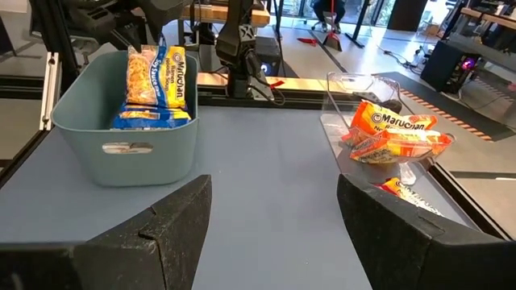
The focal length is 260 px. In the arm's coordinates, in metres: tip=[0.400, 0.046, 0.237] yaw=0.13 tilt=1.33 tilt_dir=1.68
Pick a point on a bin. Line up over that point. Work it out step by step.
Bin: at (151, 160)
Where the gripper would land: below the image
Error right in the image ≈ -0.141 m
Error up in the image ≈ 0.203 m
Image right, in the arm's axes = (cos(yaw), sin(yaw)) = (cos(0.13), sin(0.13)) = (0.992, 0.130)
Image up, in the arm's axes = (-sin(yaw), cos(yaw)) = (-0.130, 0.992)
Move = error right × image right + error up × image up = -0.141 × (0.992, 0.130) + 0.203 × (-0.130, 0.992) = (-0.166, 0.183) m
Target = tip + move = (0.400, 0.046) + (-0.166, 0.183) = (0.234, 0.229) m
Length of the move = √((-0.166)² + 0.183²) = 0.247 m
Lined up to begin with (within 0.02 m)? 0.247 ≥ 0.02, so no
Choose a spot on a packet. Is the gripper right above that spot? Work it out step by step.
Packet: at (398, 145)
Where the gripper would land: below the image
Error right in the image ≈ 0.224 m
Error up in the image ≈ 0.255 m
Image right, in the arm's axes = (cos(yaw), sin(yaw)) = (cos(0.13), sin(0.13)) = (0.992, 0.130)
Image up, in the arm's axes = (-sin(yaw), cos(yaw)) = (-0.130, 0.992)
Move = error right × image right + error up × image up = 0.224 × (0.992, 0.130) + 0.255 × (-0.130, 0.992) = (0.189, 0.282) m
Target = tip + move = (0.400, 0.046) + (0.189, 0.282) = (0.589, 0.328) m
Length of the move = √(0.189² + 0.282²) = 0.339 m
Lined up (within 0.02 m)? 0.339 ≥ 0.02, so no
